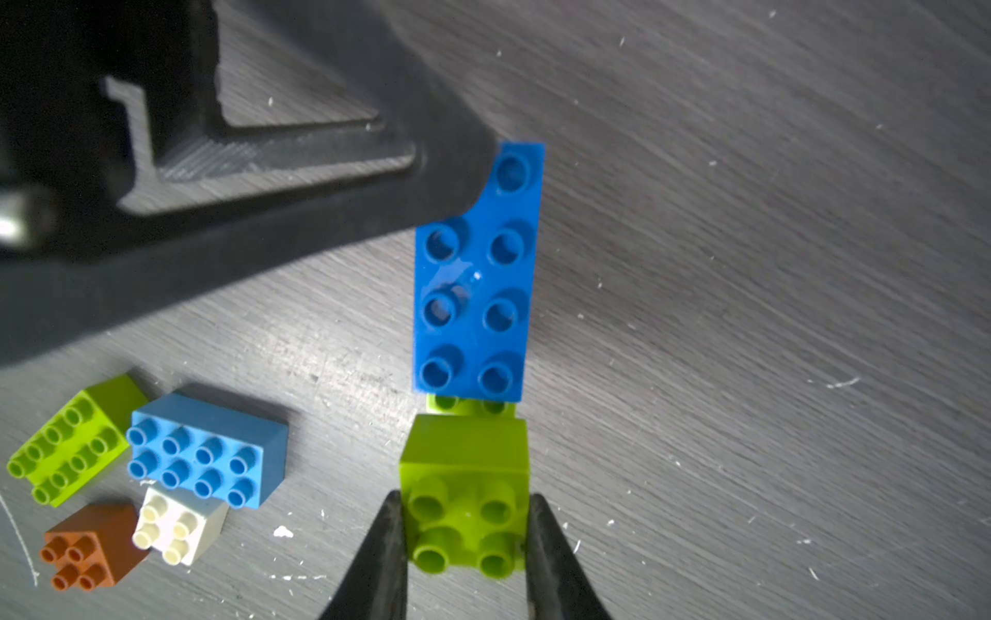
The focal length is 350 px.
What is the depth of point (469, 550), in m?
0.08
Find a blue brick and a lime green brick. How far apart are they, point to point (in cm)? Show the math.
Blue brick: at (476, 250), depth ~ 8.5 cm
Lime green brick: at (466, 455), depth ~ 8.2 cm
Offset across the image ~ 4.5 cm
Depth offset = 8.5 - 8.2 = 0.3 cm
Total distance = sqrt(offset across the image**2 + depth offset**2) = sqrt(4.5**2 + 0.3**2) = 4.5 cm
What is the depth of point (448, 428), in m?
0.09
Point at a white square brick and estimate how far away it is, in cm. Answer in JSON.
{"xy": [180, 522], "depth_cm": 16.4}
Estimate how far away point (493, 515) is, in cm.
8.1
